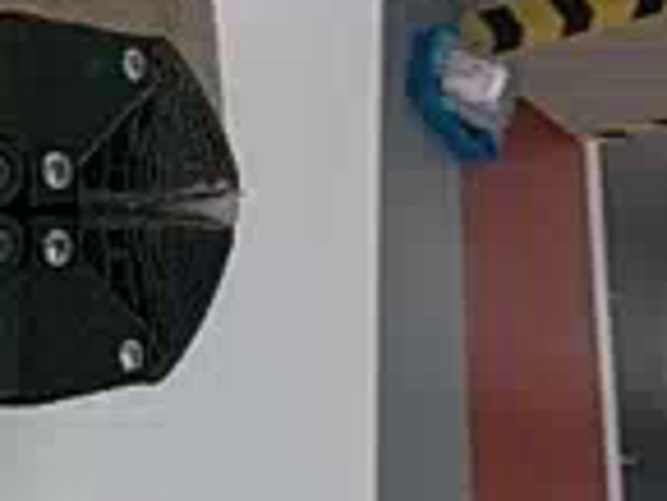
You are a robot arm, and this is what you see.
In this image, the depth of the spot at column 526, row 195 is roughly 2.81 m.
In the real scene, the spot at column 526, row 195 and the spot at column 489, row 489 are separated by 0.86 m, point to point.
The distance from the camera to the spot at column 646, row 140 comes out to 3.88 m.
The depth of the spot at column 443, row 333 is 2.30 m.
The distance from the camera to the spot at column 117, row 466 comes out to 0.42 m.
